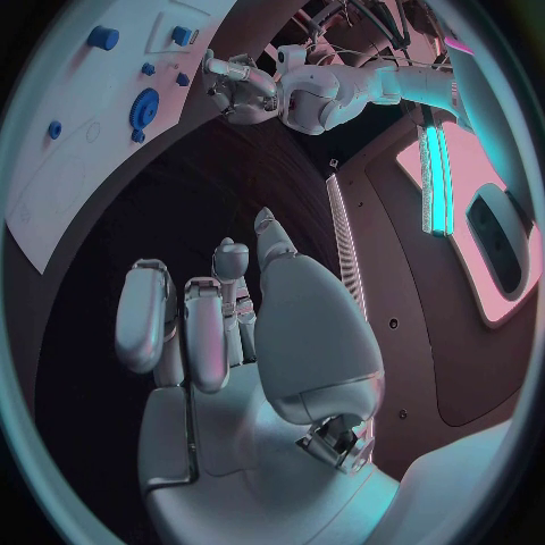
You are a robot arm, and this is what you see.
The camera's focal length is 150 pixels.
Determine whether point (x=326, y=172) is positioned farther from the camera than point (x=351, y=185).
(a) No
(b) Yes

(b)

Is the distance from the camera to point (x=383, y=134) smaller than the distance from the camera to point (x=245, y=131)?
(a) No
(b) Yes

(a)

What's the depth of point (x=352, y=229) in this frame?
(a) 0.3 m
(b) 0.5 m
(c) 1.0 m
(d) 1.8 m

(d)

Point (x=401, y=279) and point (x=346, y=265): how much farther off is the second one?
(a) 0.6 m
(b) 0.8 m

(a)

